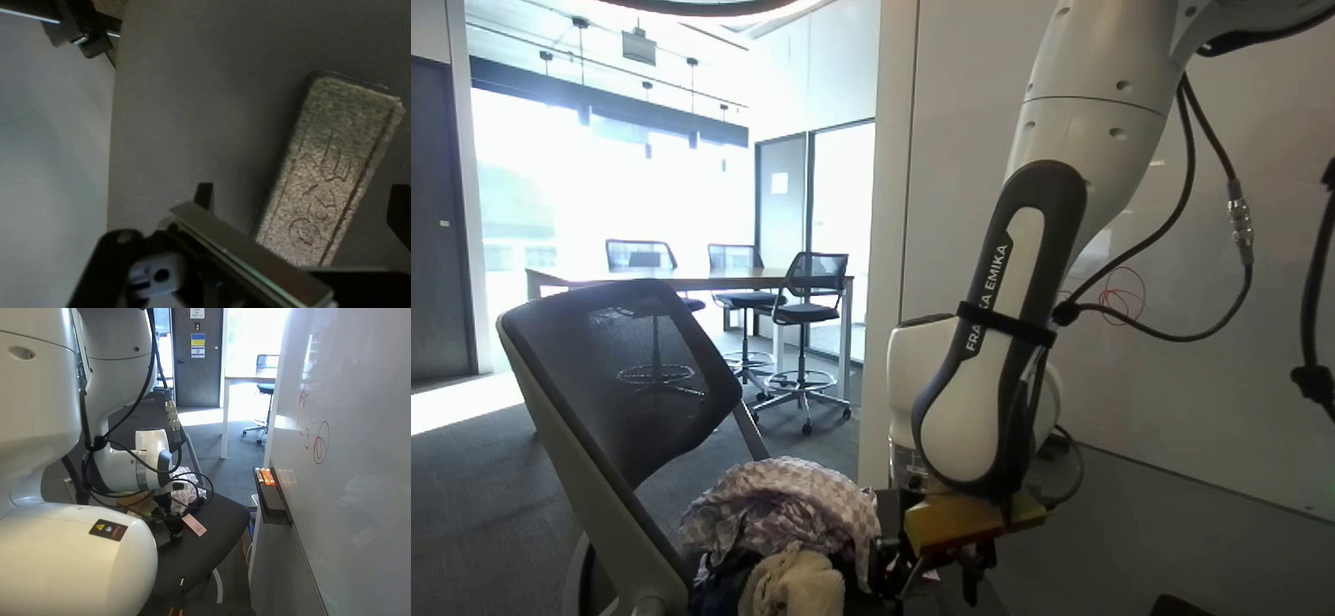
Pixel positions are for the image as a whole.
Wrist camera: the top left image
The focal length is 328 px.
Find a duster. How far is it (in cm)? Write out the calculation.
Position in the image: (333, 165)
Opposite edges: (285, 151), (366, 191)
Size in pixels = √((366 - 285)² + (191 - 151)²) = 90 px
Physical size ≈ 5.5 cm
Distance from the camera = focal length · physical size / size in pixels = 328 · 5.5 / 90 = 20.0 cm
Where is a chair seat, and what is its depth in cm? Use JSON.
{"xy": [176, 142], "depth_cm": 22.2}
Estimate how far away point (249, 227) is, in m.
0.237
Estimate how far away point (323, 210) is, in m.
0.211
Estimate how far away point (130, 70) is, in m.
0.215
